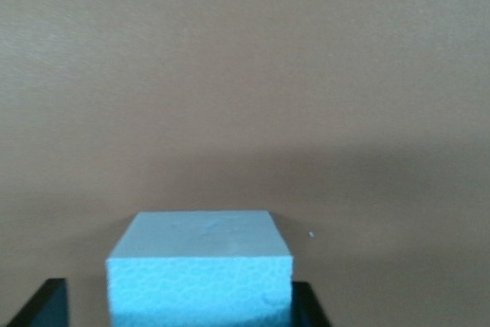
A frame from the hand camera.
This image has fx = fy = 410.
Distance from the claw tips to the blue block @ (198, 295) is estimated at 42 mm.
